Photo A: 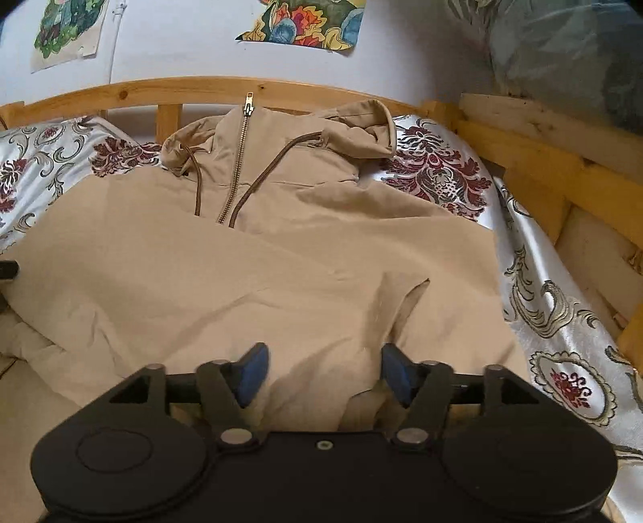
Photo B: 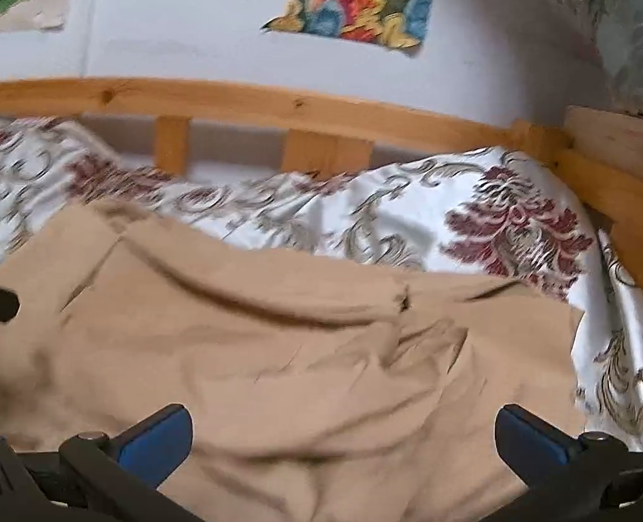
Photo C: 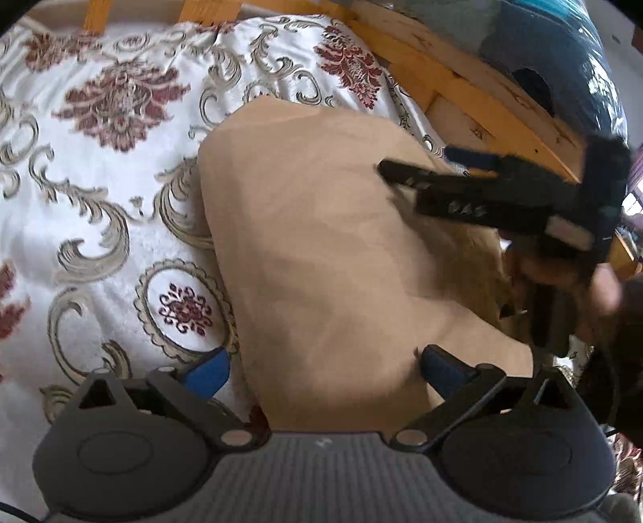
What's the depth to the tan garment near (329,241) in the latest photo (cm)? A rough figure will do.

15 centimeters.

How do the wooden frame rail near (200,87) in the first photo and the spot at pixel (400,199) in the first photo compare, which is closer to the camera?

The spot at pixel (400,199) in the first photo.

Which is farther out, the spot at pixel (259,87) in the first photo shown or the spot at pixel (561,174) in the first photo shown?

The spot at pixel (259,87) in the first photo shown.

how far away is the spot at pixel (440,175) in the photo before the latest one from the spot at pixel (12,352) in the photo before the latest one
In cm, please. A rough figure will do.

48 centimeters.

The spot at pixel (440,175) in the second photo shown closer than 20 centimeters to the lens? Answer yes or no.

No.

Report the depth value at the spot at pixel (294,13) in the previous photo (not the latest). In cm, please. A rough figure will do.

64 centimeters.

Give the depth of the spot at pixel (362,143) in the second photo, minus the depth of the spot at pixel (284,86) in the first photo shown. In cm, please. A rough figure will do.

18 centimeters.

